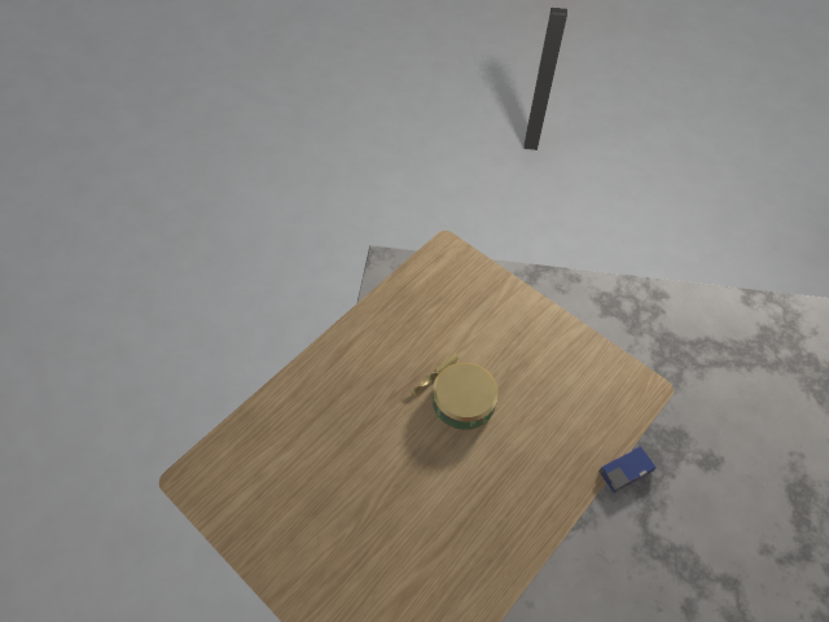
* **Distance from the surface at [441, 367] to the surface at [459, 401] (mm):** 69
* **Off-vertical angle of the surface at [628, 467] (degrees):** 90
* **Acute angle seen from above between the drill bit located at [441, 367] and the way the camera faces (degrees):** 46
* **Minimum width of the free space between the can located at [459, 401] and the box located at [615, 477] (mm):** 149
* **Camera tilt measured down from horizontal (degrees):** 57
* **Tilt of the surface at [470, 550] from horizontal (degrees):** 0
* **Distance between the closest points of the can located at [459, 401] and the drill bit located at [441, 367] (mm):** 6
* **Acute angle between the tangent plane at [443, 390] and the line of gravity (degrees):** 89
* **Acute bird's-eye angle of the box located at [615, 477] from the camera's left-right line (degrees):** 27
